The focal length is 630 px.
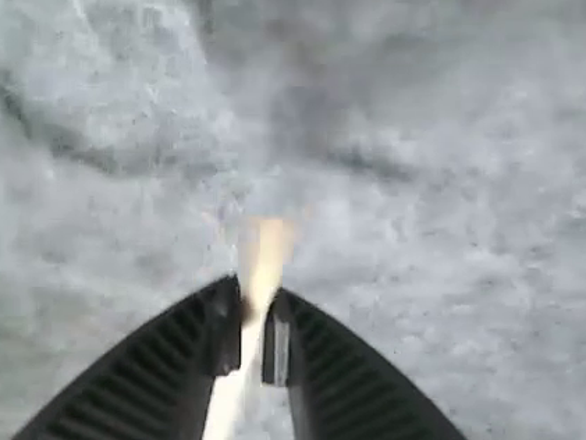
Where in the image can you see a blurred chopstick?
[258, 255]

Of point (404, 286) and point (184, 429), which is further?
point (404, 286)

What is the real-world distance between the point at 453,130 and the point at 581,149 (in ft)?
0.12

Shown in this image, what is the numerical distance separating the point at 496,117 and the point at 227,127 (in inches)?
2.57

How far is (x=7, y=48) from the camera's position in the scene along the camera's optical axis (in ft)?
0.42

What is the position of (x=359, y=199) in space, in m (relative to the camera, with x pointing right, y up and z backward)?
(0.017, 0.005, -0.163)

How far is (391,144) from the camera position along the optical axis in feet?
0.50

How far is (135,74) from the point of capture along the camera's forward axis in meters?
0.14

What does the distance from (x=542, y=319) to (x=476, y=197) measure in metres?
0.06

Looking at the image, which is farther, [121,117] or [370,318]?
[370,318]

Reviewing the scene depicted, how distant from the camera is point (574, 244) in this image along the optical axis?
0.18m

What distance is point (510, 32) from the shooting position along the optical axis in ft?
0.45

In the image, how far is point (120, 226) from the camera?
16.1 centimetres

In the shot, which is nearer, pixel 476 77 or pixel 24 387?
pixel 476 77

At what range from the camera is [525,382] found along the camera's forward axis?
0.711ft

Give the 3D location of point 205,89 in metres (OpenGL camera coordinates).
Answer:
(-0.020, 0.029, -0.139)

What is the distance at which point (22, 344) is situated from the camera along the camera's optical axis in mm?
185
